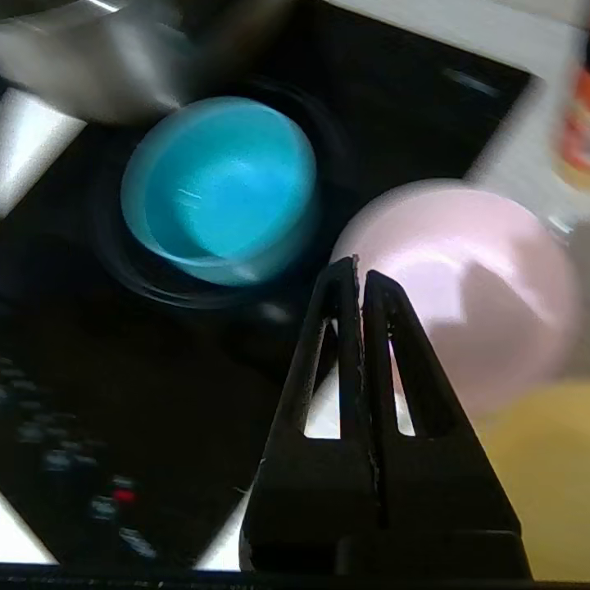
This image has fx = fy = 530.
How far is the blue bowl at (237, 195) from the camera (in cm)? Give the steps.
Actual size ≈ 12.4 cm
Opposite edges: (144, 138), (311, 240)
Size in the image = √((311 − 144)² + (240 − 138)²) = 196 px
Depth = focal length × actual size / size in the image = 530 × 12.4 / 196 = 33.5 cm
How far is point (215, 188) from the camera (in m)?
0.36
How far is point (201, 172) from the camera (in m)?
0.36
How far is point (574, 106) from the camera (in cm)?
27.8
